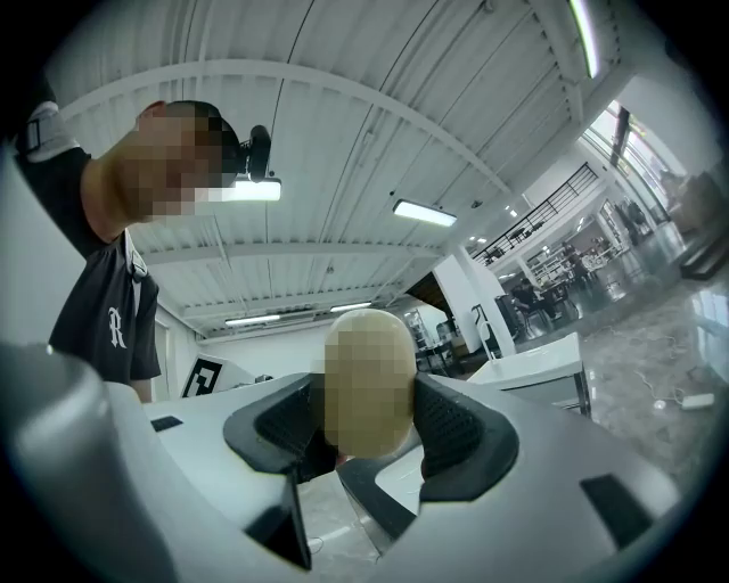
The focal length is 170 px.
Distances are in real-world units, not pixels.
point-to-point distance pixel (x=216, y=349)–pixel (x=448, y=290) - 5.89 m
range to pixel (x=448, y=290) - 3.86 m
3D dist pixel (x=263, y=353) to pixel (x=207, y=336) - 1.57 m
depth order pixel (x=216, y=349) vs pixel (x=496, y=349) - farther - pixel (x=216, y=349)
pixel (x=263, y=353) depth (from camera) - 3.85 m
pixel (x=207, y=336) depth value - 3.42 m
